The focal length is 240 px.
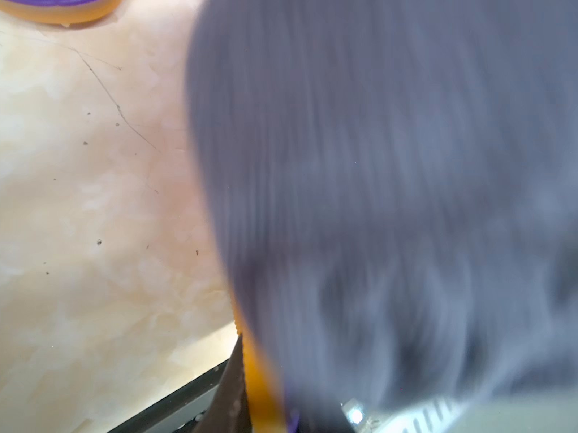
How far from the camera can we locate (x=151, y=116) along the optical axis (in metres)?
0.128

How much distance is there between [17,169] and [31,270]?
0.152 feet

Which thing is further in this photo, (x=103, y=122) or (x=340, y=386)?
(x=340, y=386)

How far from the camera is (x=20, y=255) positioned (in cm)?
10.4

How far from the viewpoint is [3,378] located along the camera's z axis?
10.1 centimetres

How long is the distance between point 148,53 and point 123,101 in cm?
3.0

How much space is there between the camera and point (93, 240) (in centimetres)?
11.6

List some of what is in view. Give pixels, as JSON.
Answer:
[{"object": "blurred cloth", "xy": [408, 188]}]

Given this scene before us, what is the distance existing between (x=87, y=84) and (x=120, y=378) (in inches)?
5.68

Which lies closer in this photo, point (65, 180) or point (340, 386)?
point (65, 180)

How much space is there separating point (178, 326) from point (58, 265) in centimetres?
6.5

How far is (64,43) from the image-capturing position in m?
0.112

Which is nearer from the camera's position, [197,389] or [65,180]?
[65,180]

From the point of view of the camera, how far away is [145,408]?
123 millimetres

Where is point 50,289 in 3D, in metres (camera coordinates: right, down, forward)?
(-0.116, 0.033, 0.108)

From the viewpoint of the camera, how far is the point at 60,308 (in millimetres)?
110

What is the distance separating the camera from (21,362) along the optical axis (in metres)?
0.103

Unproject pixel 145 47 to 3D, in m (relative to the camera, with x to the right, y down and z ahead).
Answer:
(-0.081, -0.090, 0.127)
